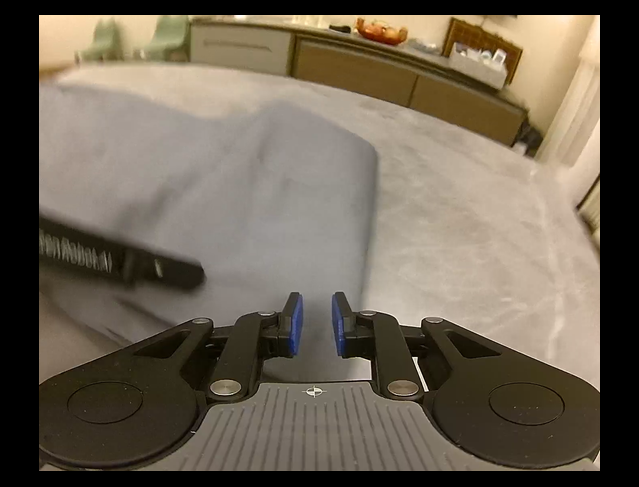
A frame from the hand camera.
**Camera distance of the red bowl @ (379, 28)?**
120.9 centimetres.

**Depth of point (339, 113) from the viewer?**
45.1 centimetres.

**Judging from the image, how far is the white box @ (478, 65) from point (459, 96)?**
19.2 centimetres.

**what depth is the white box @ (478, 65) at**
107.3 centimetres.

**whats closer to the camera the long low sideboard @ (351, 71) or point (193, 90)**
Point (193, 90).

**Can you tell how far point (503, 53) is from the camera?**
106.8 centimetres.

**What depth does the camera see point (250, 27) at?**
120.4 centimetres.

